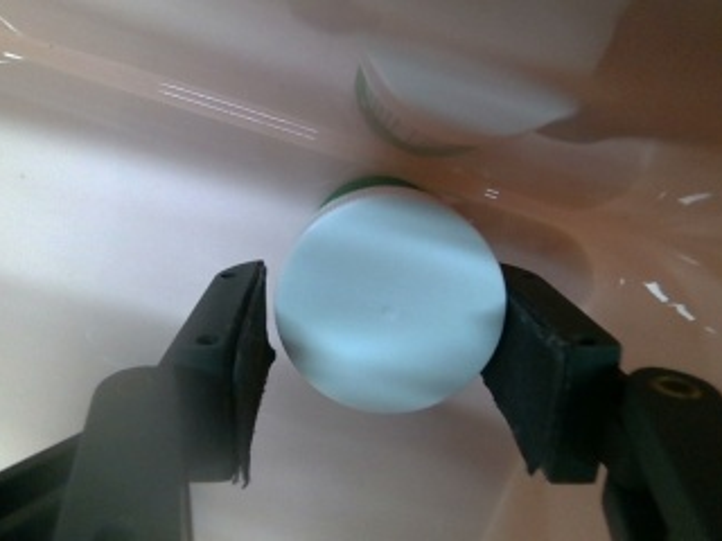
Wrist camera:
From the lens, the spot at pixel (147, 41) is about 130 mm away.
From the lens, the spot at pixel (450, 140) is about 136 mm away.
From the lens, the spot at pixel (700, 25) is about 132 mm away.
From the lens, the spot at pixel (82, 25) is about 129 mm away.
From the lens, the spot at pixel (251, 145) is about 135 mm away.
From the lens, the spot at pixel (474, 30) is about 132 mm away.
